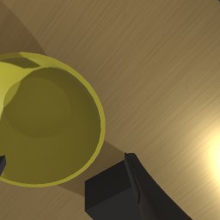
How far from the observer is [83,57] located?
5.96 inches

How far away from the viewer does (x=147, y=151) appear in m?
0.19

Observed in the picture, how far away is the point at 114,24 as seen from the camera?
0.473ft

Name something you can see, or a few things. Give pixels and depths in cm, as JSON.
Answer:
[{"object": "bowl", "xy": [28, 118], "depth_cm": 16.3}, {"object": "block", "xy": [112, 201], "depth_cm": 17.3}]

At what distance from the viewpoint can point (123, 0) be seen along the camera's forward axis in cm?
13.8

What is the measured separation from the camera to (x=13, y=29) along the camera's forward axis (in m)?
0.14

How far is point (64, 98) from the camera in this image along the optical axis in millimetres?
159

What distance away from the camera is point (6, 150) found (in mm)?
161

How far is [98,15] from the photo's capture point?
0.14 m
